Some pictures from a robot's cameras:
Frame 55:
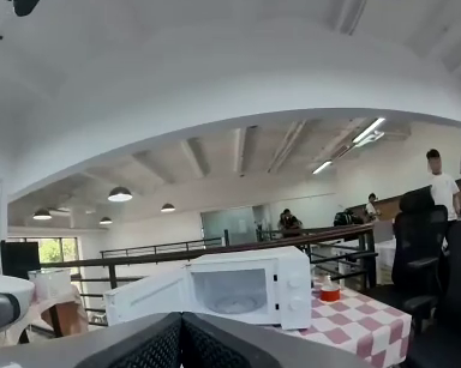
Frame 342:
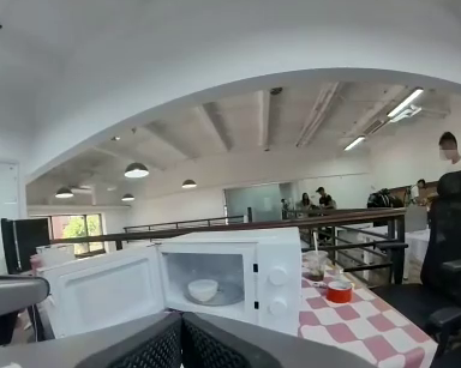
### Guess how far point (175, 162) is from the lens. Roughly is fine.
22 ft.

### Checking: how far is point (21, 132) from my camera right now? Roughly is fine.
6 ft.

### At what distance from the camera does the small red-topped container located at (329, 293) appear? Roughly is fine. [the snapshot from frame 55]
2 ft.

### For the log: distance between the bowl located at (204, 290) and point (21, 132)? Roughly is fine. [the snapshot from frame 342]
13 ft.

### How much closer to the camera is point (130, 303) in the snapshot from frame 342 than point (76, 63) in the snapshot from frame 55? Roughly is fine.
4 ft.

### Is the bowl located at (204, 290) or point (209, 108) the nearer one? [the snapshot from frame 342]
The bowl located at (204, 290).

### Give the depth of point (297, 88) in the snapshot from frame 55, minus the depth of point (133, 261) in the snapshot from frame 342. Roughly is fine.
5 ft.

